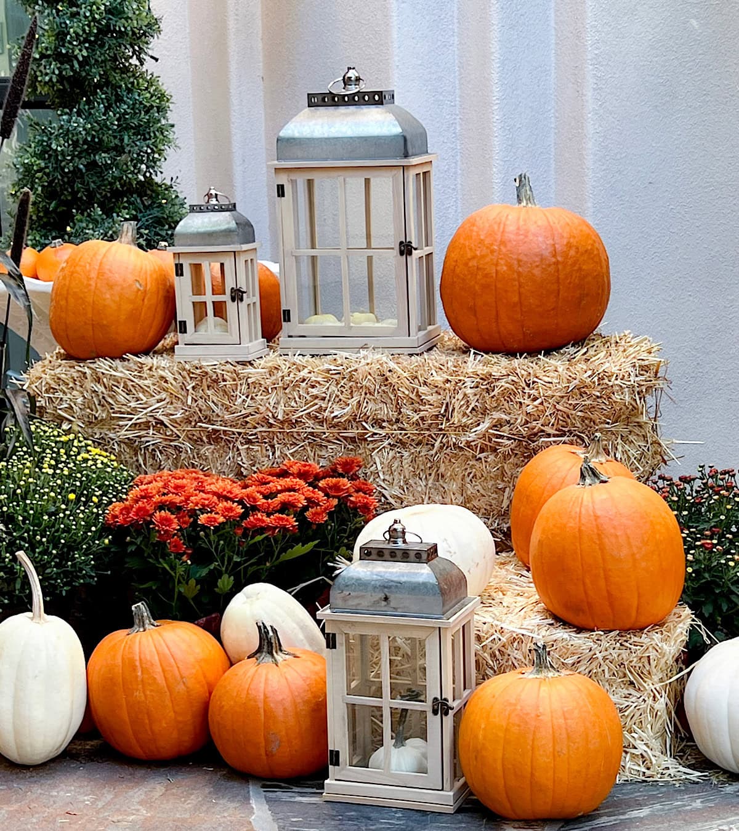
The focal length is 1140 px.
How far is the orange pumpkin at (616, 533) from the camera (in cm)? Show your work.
Endpoints: (587, 457), (587, 629)
True span ≈ 33.7 cm
Span in the image = 629 - 457 = 172 px
Distance from the camera = focal length * true span / span in the image = 1140 * 33.7 / 172 = 223.4 cm
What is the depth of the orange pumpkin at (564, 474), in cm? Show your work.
Endpoints: (517, 557), (626, 466)
True span ≈ 32.0 cm
Span in the image = sqrt((626 - 517)^2 + (557 - 466)^2) = 142 px
Distance from the camera = focal length * true span / span in the image = 1140 * 32.0 / 142 = 256.9 cm
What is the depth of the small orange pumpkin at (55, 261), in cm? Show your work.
Endpoints: (62, 242), (38, 279)
True span ≈ 14.0 cm
Span in the image = sqrt((62 - 38)^2 + (279 - 242)^2) = 44 px
Distance from the camera = focal length * true span / span in the image = 1140 * 14.0 / 44 = 362.7 cm
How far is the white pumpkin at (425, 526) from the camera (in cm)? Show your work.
Endpoints: (361, 530), (494, 567)
True span ≈ 29.8 cm
Span in the image = sqrt((494 - 361)^2 + (567 - 530)^2) = 138 px
Distance from the camera = focal length * true span / span in the image = 1140 * 29.8 / 138 = 246.2 cm
